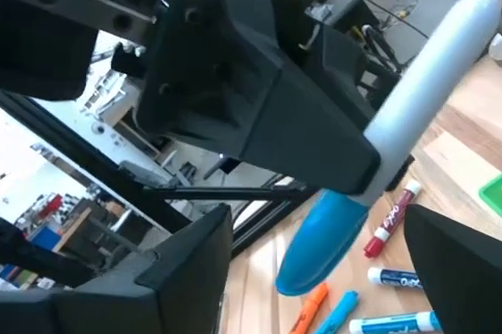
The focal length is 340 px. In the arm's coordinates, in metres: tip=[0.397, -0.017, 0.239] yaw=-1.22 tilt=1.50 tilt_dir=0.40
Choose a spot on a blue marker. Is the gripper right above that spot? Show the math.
Blue marker: pixel (349, 302)
Going straight down, the gripper lands at: (318, 215)
Error right in the image ≈ -0.119 m (measured in the arm's xy plane; from this camera angle, the point appears right of the landing spot)
Error up in the image ≈ 0.196 m (measured in the arm's xy plane; from this camera angle, the point appears below the landing spot)
Image right, in the arm's axes = (cos(yaw), sin(yaw)) = (cos(-1.22), sin(-1.22)) = (0.344, -0.939)
Image up, in the arm's axes = (-sin(yaw), cos(yaw)) = (0.939, 0.344)
Move = error right × image right + error up × image up = -0.119 × (0.344, -0.939) + 0.196 × (0.939, 0.344) = (0.143, 0.179) m
New position = tip + move = (0.397, -0.017) + (0.143, 0.179) = (0.540, 0.162) m
Length of the move = √(0.143² + 0.179²) = 0.229 m
Lined up (within 0.02 m)? 0.229 ≥ 0.02, so no
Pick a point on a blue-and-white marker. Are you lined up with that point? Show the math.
Blue-and-white marker: pixel (383, 276)
Going straight down, the gripper lands at: (318, 215)
Error right in the image ≈ -0.065 m (measured in the arm's xy plane; from this camera angle, the point appears right of the landing spot)
Error up in the image ≈ 0.196 m (measured in the arm's xy plane; from this camera angle, the point appears below the landing spot)
Image right, in the arm's axes = (cos(yaw), sin(yaw)) = (cos(-1.22), sin(-1.22)) = (0.344, -0.939)
Image up, in the arm's axes = (-sin(yaw), cos(yaw)) = (0.939, 0.344)
Move = error right × image right + error up × image up = -0.065 × (0.344, -0.939) + 0.196 × (0.939, 0.344) = (0.162, 0.128) m
New position = tip + move = (0.397, -0.017) + (0.162, 0.128) = (0.559, 0.111) m
Length of the move = √(0.162² + 0.128²) = 0.206 m
Lined up (within 0.02 m)? 0.206 ≥ 0.02, so no
